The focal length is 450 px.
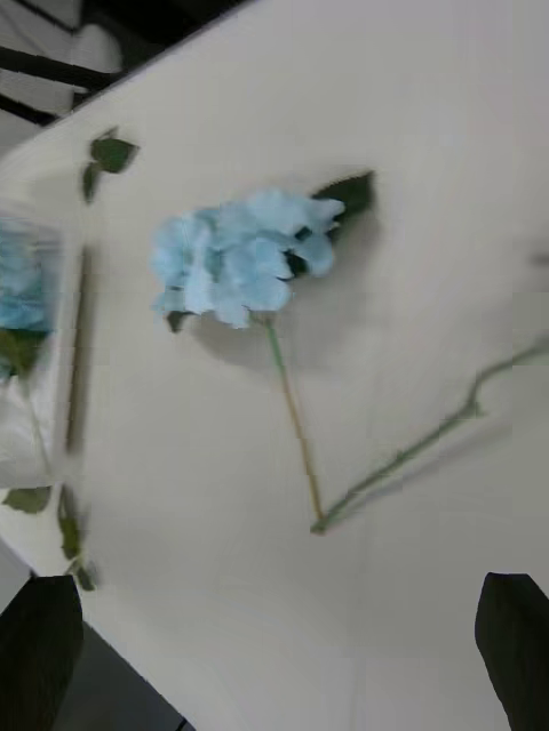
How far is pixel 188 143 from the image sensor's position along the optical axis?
47.8cm

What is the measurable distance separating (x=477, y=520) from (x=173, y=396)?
31.7 cm

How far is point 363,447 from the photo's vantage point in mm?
333

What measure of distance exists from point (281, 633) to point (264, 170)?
0.41 meters

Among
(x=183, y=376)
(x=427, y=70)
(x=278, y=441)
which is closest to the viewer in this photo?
(x=427, y=70)

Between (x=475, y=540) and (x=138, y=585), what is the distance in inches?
15.71

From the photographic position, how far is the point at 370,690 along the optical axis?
0.33 meters

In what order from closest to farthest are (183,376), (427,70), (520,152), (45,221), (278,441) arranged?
(520,152) < (427,70) < (278,441) < (183,376) < (45,221)

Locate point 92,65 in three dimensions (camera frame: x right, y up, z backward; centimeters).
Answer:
(-79.8, 136.5, -200.8)

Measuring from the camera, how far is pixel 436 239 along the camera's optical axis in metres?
0.30

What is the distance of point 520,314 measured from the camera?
0.872ft

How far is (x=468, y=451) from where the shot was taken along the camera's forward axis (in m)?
0.28

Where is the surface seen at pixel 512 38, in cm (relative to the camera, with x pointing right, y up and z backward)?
(14.9, 20.1, -27.1)

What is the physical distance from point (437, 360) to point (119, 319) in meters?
0.40

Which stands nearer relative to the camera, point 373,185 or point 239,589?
point 373,185

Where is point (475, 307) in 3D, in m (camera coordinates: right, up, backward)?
(0.130, 0.038, -0.283)

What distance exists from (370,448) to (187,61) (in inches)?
17.74

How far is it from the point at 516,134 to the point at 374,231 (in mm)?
103

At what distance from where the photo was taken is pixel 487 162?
0.916ft

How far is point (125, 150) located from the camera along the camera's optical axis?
1.796 ft

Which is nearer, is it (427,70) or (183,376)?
(427,70)

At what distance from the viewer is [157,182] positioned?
1.683 feet

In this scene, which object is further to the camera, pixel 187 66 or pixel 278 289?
pixel 187 66
